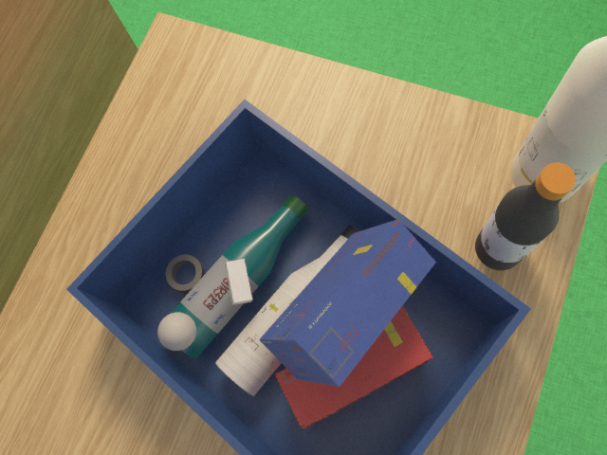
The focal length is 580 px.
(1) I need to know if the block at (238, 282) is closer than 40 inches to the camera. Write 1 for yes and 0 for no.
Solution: 1
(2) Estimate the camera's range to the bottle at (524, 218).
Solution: Approx. 22.8 inches.
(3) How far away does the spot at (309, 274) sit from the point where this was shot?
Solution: Approx. 27.2 inches.
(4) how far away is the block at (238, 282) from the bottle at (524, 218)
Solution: Approx. 12.5 inches.
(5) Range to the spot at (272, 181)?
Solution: Approx. 31.2 inches.
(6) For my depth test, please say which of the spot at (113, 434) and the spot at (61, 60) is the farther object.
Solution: The spot at (61, 60).
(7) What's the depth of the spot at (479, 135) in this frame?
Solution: Approx. 31.0 inches.
